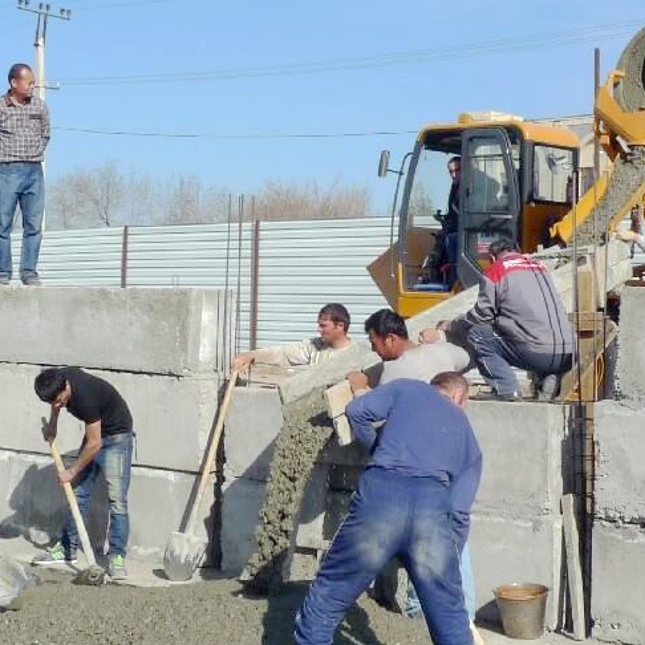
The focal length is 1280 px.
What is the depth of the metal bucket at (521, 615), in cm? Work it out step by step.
Edge pixels: (521, 583), (521, 639)
True span ≈ 29.8 cm
Span in the image = 639 − 583 = 56 px
Depth = focal length × true span ÷ span in the image = 1280 × 29.8 ÷ 56 = 681.1 cm
